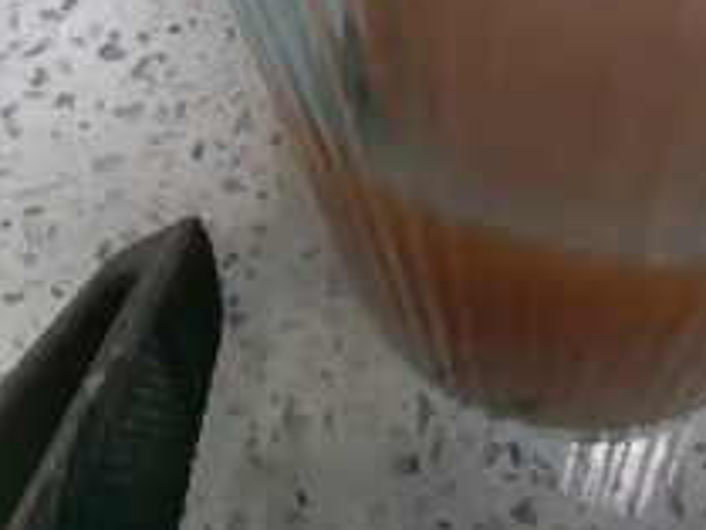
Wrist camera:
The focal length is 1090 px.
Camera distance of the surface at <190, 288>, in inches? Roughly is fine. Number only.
5
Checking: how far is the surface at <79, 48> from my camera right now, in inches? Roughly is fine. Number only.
7
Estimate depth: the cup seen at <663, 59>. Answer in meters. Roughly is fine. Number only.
0.06
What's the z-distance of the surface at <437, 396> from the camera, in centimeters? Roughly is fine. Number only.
15
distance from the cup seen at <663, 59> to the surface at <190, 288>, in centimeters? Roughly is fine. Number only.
7
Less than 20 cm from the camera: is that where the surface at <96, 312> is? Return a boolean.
True
